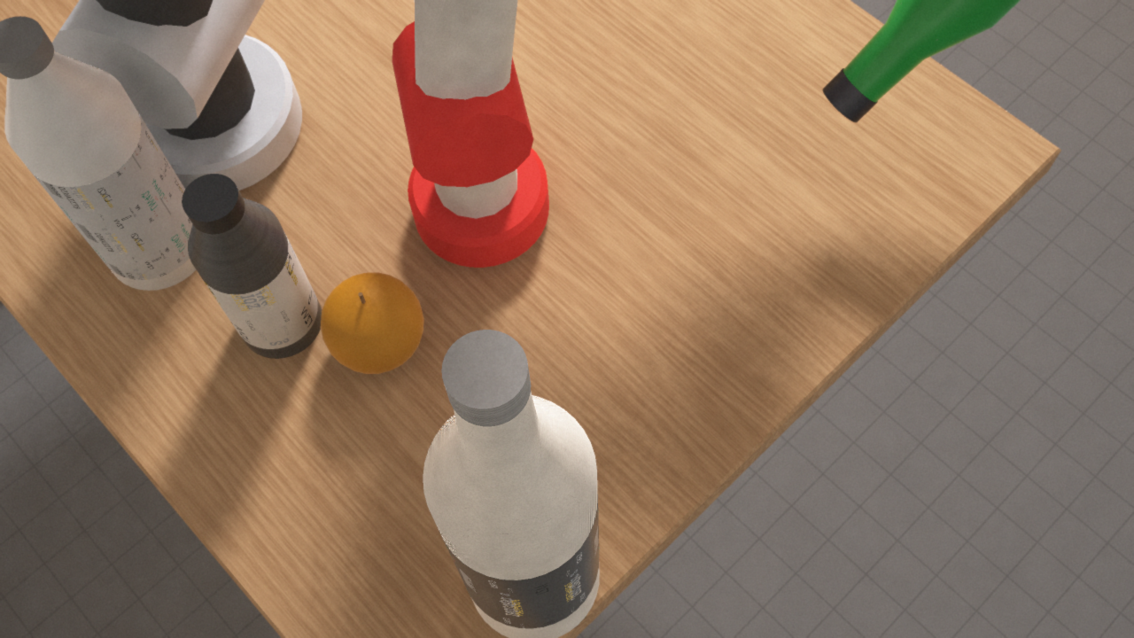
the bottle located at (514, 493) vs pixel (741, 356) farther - pixel (741, 356)
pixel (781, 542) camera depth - 52.5 inches
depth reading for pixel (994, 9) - 25.8 inches
